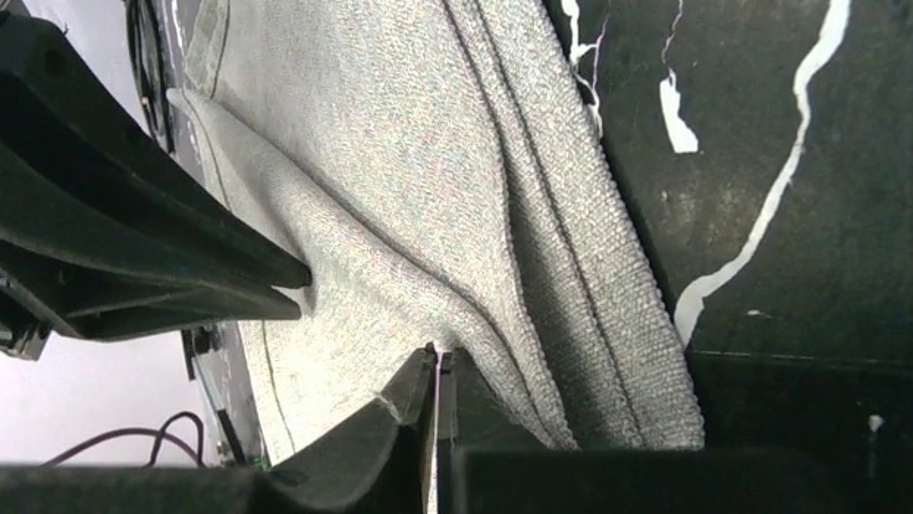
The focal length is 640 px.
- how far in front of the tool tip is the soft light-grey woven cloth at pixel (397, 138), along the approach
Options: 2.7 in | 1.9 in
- 1.9 in
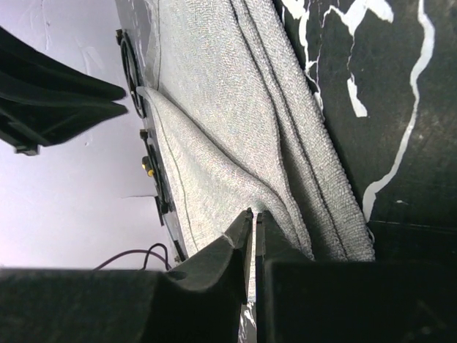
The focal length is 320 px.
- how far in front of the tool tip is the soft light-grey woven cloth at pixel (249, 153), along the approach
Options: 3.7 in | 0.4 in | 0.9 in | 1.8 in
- 0.9 in
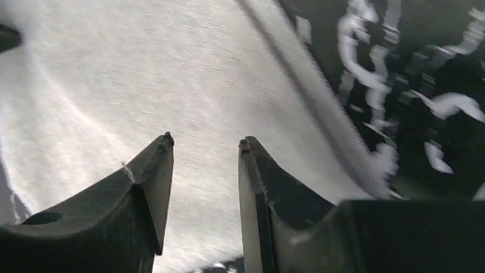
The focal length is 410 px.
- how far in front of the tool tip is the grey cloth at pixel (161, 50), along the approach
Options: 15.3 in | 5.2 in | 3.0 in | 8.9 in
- 3.0 in
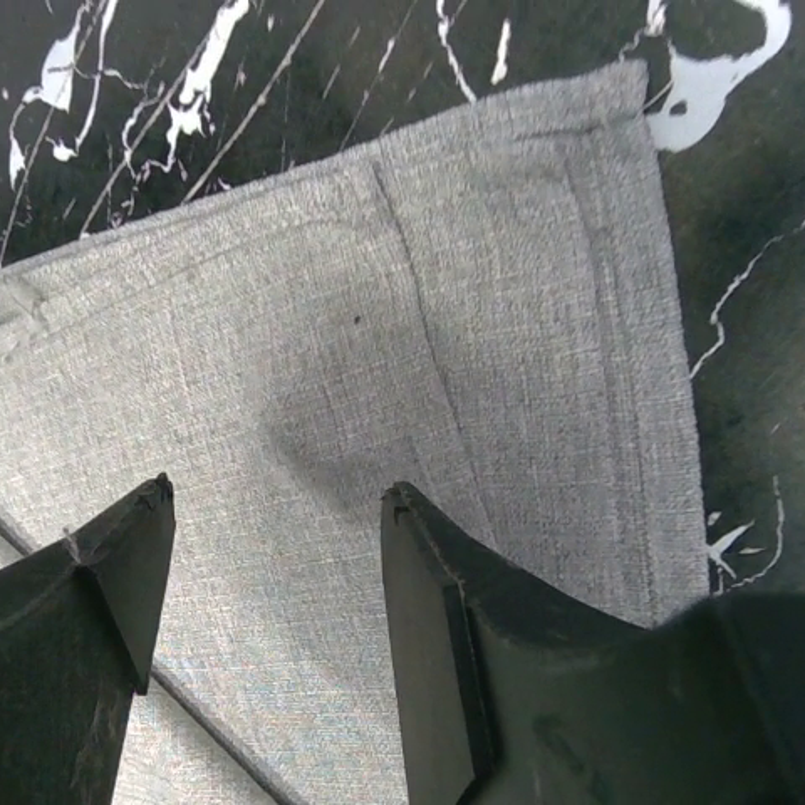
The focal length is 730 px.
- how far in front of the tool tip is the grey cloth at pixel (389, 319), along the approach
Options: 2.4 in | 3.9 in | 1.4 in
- 1.4 in
